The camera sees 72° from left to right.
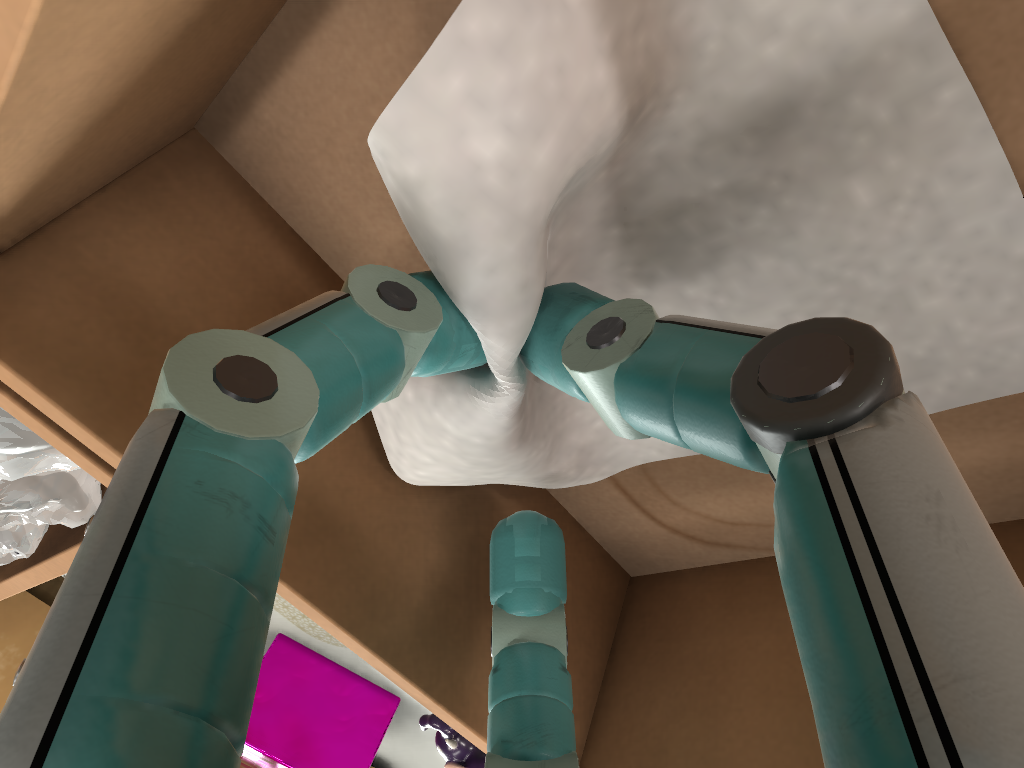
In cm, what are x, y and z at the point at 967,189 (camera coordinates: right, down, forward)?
(7.7, -3.3, 11.9)

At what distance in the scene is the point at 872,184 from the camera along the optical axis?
12.4cm

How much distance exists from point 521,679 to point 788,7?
0.131m

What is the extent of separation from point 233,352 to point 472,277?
3.9 centimetres

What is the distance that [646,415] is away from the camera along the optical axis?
98mm

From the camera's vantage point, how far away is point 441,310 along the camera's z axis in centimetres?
11.3

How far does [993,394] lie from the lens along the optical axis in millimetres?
143

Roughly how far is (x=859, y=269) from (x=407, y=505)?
117mm

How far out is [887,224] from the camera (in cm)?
12.7

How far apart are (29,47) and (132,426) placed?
8.2 cm

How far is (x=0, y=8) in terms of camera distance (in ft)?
0.236

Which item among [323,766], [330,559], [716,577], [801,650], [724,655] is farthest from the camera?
[323,766]

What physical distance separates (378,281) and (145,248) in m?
0.074

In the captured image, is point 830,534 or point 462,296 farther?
point 462,296

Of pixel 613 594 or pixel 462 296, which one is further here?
pixel 613 594

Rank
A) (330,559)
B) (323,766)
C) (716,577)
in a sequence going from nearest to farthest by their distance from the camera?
1. (330,559)
2. (716,577)
3. (323,766)

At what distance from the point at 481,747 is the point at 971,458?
0.447 ft

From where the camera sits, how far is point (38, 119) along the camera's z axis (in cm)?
9.4

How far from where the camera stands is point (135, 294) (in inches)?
5.84

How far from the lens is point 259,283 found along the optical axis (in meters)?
0.170

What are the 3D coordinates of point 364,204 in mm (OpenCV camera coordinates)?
(-35, -43, 168)

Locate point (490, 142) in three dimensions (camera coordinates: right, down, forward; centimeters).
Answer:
(-0.3, -3.4, 9.8)

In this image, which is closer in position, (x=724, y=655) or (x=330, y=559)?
(x=330, y=559)
